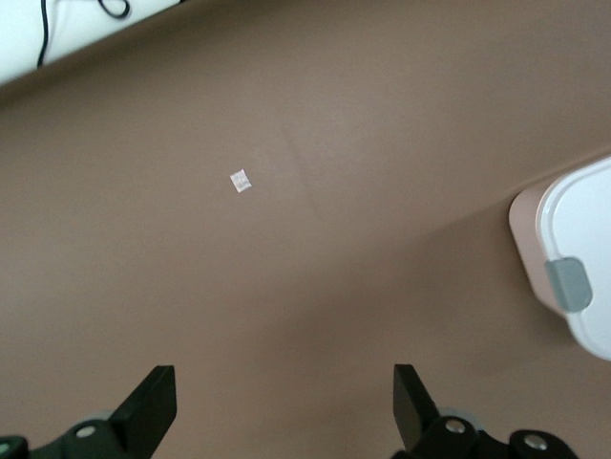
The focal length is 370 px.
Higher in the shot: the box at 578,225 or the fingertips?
the box at 578,225
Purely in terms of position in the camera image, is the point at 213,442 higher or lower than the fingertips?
lower
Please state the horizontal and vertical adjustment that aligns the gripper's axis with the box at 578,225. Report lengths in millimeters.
right: 317, up: 49
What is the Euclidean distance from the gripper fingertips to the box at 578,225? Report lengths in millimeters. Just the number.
412
